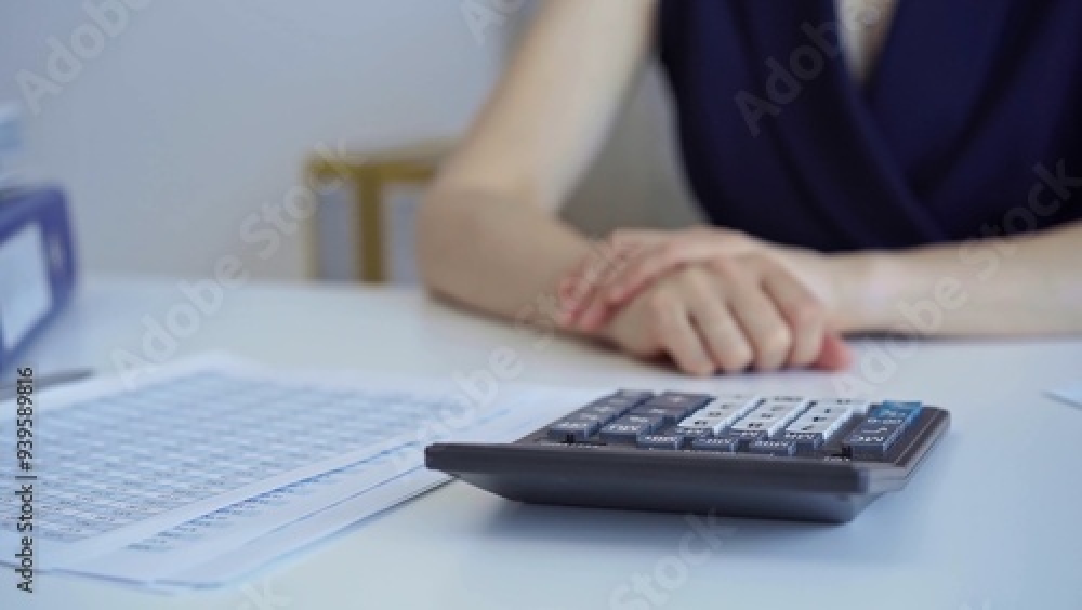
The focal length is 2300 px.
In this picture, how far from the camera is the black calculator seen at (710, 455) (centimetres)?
approx. 79.2 centimetres

